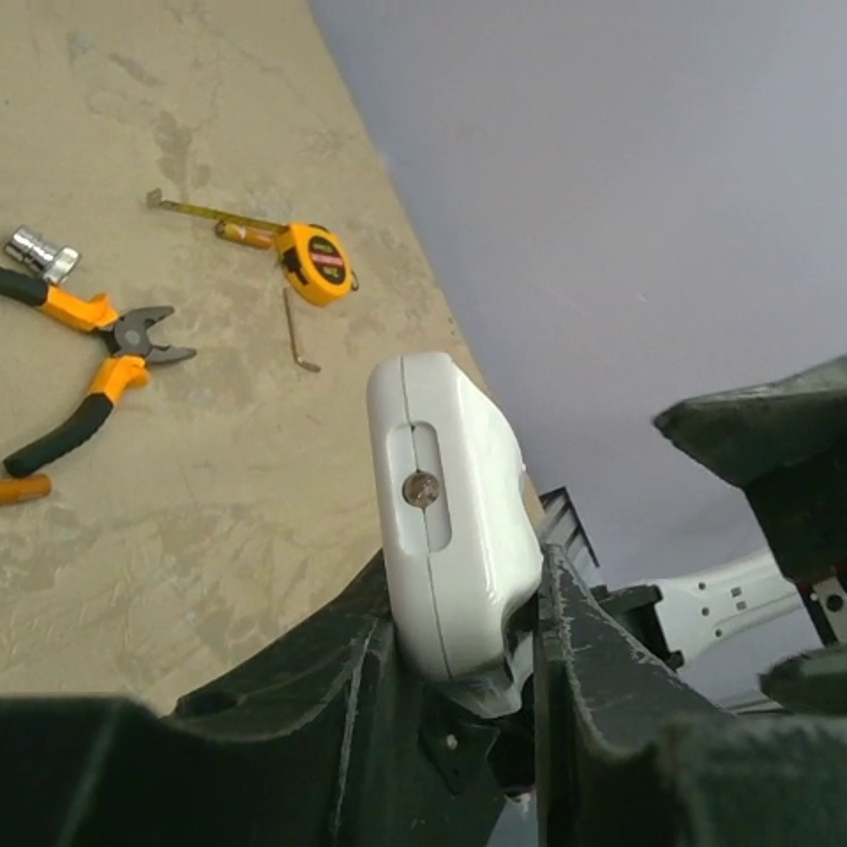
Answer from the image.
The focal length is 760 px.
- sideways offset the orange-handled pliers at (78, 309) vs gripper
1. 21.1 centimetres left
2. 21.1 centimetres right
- 1
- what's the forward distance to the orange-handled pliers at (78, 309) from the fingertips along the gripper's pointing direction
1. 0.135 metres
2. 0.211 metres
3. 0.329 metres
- 2
